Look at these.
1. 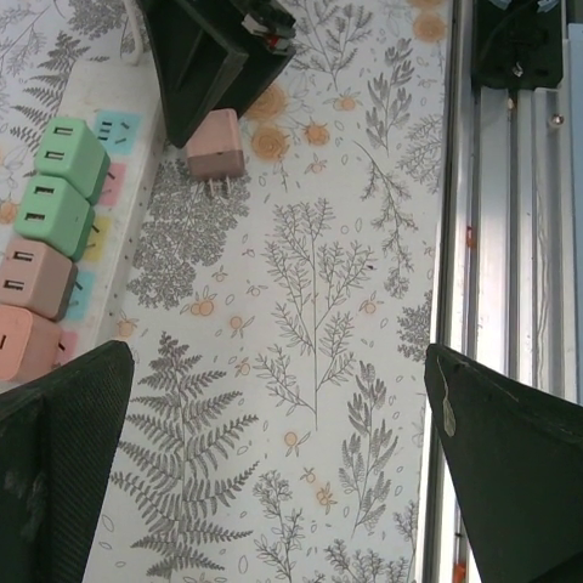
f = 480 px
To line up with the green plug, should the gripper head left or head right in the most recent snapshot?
left
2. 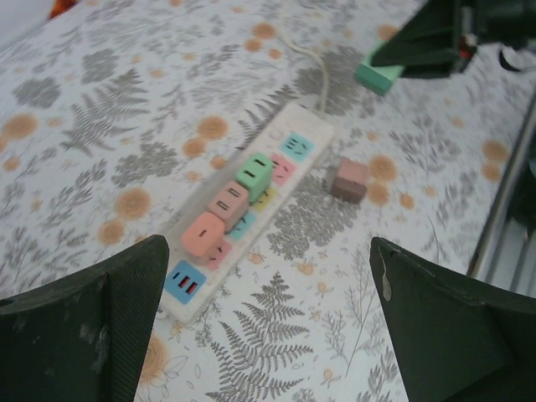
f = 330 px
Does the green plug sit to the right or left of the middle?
right
